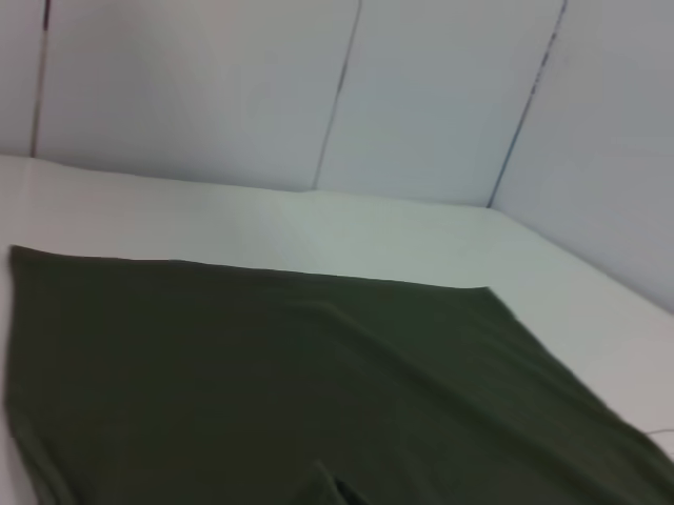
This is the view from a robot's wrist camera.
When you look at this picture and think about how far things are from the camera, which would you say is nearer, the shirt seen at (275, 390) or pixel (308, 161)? The shirt seen at (275, 390).
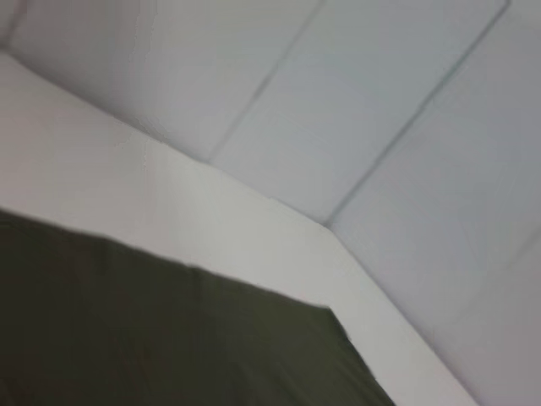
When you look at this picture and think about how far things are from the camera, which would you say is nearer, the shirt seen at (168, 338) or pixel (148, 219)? The shirt seen at (168, 338).
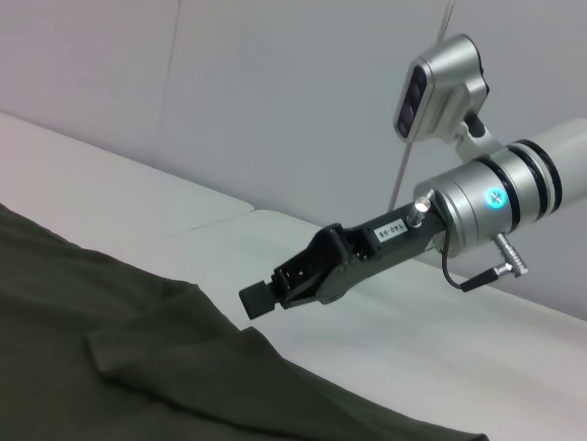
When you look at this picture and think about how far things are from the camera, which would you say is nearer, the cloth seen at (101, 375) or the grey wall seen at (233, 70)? The cloth.
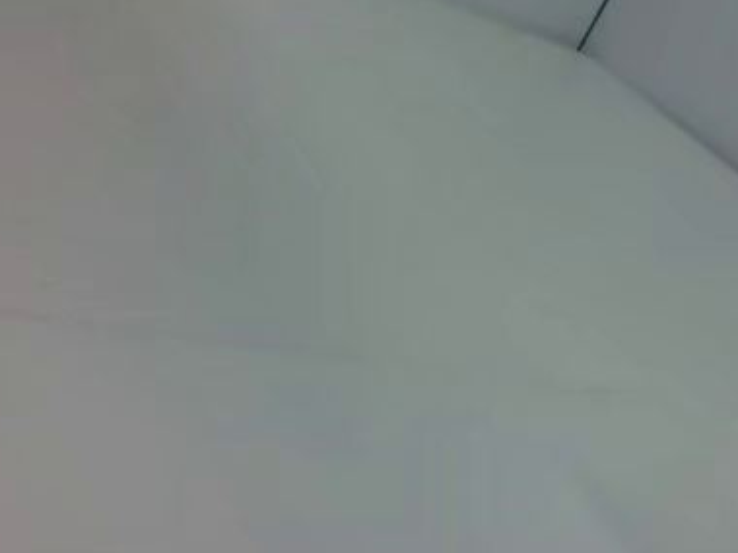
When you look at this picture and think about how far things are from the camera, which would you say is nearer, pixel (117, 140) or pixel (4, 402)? Pixel (4, 402).
